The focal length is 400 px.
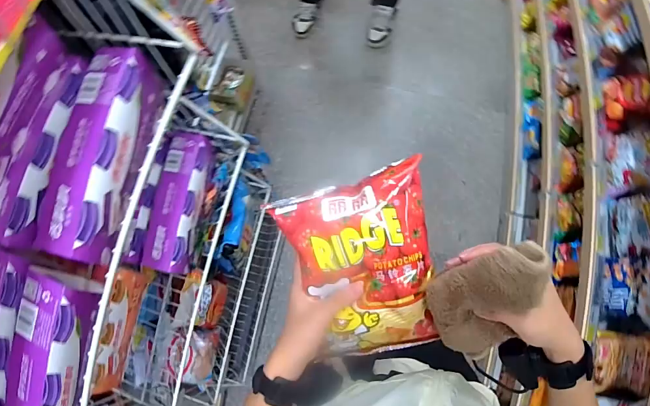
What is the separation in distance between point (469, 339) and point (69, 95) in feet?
1.747

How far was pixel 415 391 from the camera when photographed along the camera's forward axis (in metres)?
0.360

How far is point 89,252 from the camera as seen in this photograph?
1.302 ft

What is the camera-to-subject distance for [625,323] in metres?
0.632

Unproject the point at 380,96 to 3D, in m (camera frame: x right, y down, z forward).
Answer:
(0.235, -0.450, 1.640)

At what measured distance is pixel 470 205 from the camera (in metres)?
1.468

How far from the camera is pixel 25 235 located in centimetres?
40.5

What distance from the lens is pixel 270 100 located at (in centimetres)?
167.8

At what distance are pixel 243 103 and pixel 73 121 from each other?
109.8 cm

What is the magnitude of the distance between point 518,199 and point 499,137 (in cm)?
34.1

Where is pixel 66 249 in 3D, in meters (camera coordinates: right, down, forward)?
(-0.282, 0.052, 0.369)

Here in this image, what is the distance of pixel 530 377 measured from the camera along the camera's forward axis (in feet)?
1.194

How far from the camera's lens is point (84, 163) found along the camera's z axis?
0.389 metres

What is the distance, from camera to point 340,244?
1.218ft

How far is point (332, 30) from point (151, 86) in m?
1.383

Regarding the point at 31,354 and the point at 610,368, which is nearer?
the point at 31,354

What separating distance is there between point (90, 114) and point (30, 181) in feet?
0.396

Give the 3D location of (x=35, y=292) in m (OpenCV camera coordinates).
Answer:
(-0.326, 0.103, 0.355)

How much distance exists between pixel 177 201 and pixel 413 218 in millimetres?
469
